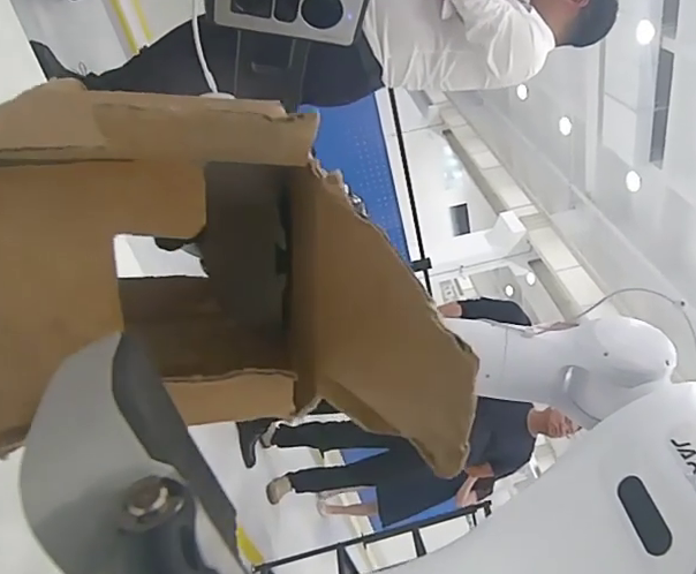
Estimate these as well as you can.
Between point (103, 399) and point (293, 383), the greater distance from the camera belongs to point (293, 383).
The range from the camera to point (635, 420) is 44.2 cm.
The direct distance between point (67, 228) and point (123, 439) works out to 6.3 cm.
Seen from the camera, point (210, 138) lies at a depth of 13.3 cm.
The 3D distance between point (529, 148) and point (293, 383) comes to 647.4 cm.
Point (67, 228) has a depth from the camera of 13.5 cm.
Given point (123, 439) and point (529, 148), the farther one from the lens is point (529, 148).
